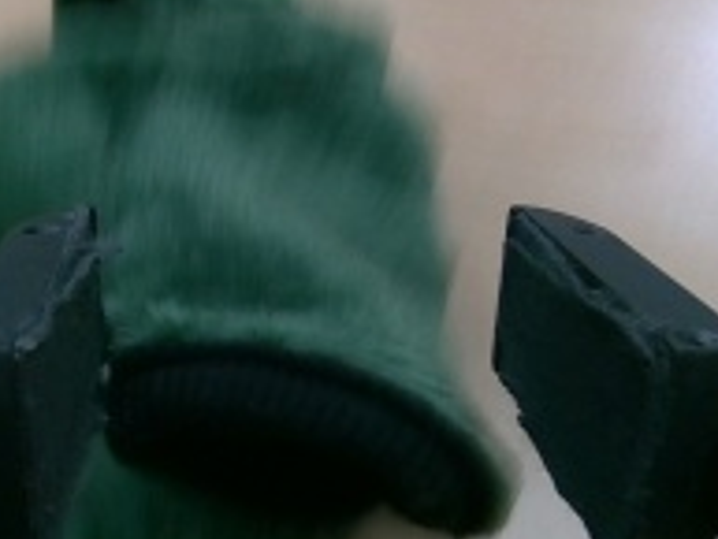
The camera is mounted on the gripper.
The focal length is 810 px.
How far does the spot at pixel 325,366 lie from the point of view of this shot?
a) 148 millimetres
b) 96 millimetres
b
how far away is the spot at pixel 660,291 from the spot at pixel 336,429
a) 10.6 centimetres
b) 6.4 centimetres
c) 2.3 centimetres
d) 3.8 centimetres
d
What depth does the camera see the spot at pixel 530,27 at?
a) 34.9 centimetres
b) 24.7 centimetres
b
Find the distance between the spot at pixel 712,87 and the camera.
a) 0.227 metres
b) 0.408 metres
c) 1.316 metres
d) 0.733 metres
a
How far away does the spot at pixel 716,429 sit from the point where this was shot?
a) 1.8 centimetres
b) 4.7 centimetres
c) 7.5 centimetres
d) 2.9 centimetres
c
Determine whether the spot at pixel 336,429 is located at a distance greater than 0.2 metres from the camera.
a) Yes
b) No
b
